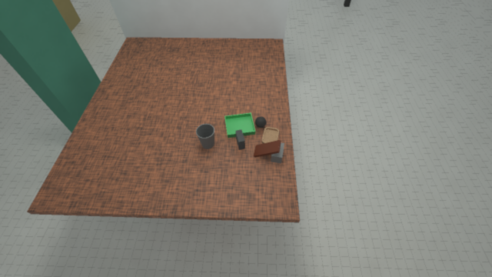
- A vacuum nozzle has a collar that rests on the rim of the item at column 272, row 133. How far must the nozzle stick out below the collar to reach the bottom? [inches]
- 0.4 in
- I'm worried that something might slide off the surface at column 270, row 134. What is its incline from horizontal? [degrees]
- 1 deg
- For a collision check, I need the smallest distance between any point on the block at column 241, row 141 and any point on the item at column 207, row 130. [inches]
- 3.9 in
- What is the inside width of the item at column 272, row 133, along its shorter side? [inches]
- 2.3 in
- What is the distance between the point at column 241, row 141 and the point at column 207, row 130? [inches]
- 6.9 in
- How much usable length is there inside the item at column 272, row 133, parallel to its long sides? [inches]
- 3.4 in
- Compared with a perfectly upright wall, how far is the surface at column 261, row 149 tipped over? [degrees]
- 57 deg
